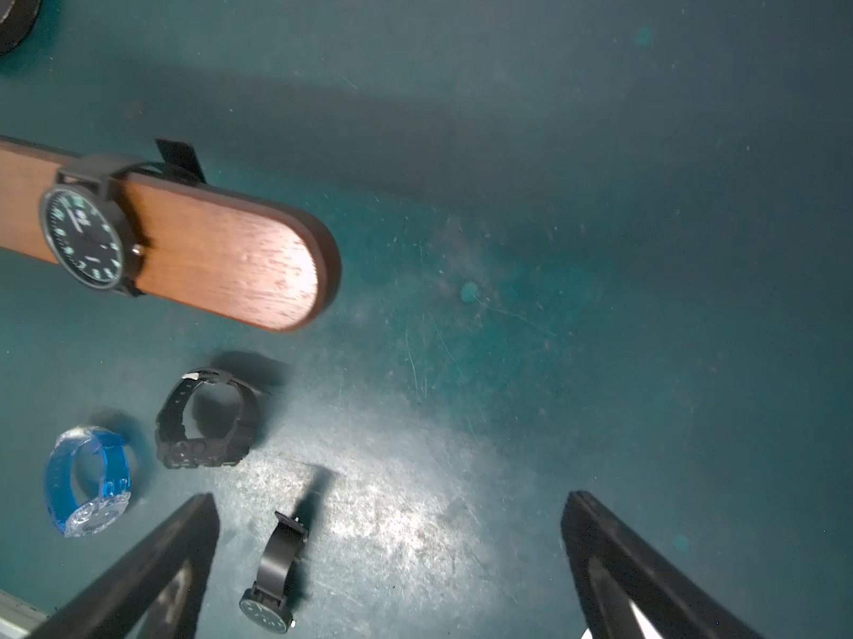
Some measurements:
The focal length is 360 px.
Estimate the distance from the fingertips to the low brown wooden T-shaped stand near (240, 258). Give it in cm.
10.0 cm
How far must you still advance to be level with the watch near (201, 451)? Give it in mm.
118 mm
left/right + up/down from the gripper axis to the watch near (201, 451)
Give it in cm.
12.9 cm to the left, 10.4 cm down
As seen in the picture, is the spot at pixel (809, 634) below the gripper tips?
yes
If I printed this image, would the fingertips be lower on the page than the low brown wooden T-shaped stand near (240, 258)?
yes
